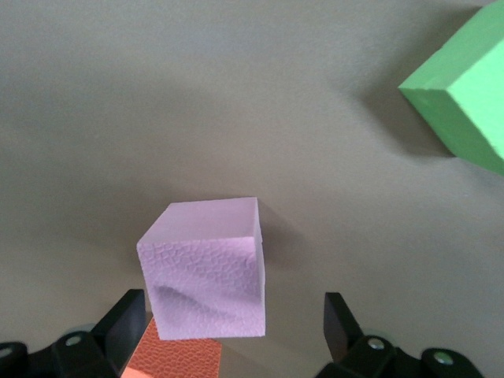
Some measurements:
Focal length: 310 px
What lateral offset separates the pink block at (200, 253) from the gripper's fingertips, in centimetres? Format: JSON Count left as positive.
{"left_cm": 1.6}
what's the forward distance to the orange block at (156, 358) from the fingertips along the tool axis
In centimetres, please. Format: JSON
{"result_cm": 2.7}
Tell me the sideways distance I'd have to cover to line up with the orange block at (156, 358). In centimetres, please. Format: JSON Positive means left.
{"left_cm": 5.3}
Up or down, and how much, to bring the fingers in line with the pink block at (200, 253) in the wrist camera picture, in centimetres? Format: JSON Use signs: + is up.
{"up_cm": 3.4}
